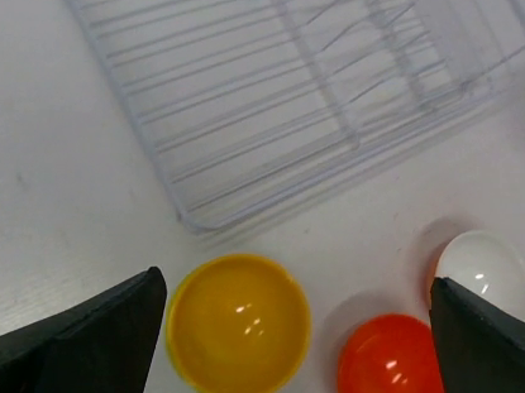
The depth of the rack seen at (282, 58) is 51 cm.
The depth of the orange bowl seen at (389, 378) is 46 cm.
The depth of the yellow bowl seen at (237, 321) is 42 cm.
Seen from the wrist camera, the rack is offset from the fingertips by 3 cm left.
For the fingers to line up with the orange bowl seen at (389, 378), the hand should shift 7 cm right.
Taken left-right from the claw, the yellow bowl seen at (237, 321) is located 6 cm left.
